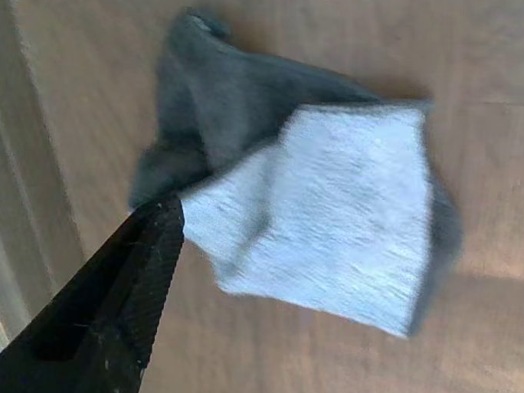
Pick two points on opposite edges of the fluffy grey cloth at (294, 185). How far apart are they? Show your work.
True size ≈ 18.2 cm
Endpoints: (159, 130), (456, 252)
Apparent size = √((456 − 159)² + (252 − 130)²) = 321 px
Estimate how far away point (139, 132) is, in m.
0.29
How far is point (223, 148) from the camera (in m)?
0.26
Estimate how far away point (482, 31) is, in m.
0.23
